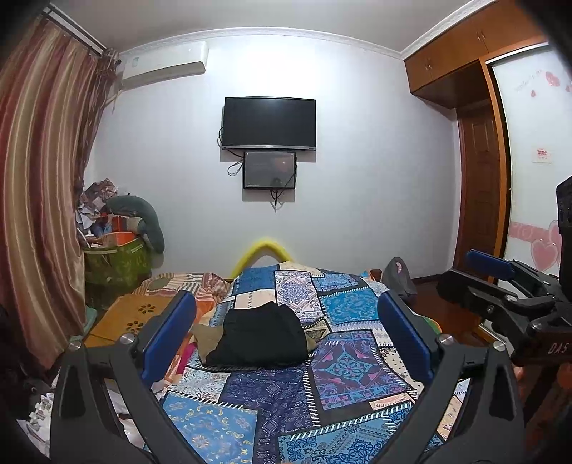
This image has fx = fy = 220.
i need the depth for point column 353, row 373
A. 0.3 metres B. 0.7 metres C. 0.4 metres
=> C.
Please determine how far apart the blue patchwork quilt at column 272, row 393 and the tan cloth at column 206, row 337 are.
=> 0.3 metres.
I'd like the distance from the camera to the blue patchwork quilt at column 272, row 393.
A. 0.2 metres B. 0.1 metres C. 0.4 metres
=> C.
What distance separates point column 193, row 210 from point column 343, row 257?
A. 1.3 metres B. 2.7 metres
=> A.
